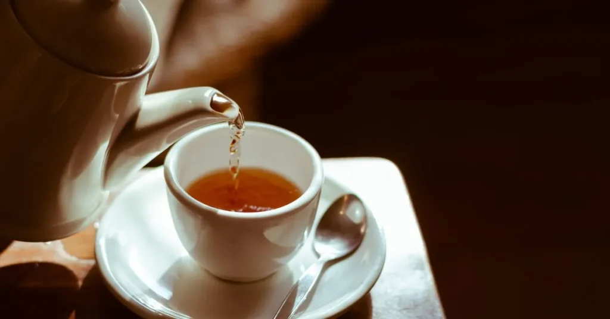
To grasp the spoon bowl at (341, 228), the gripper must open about 3 cm.
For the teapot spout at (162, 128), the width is 3 cm.
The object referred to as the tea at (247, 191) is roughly 7 cm long.
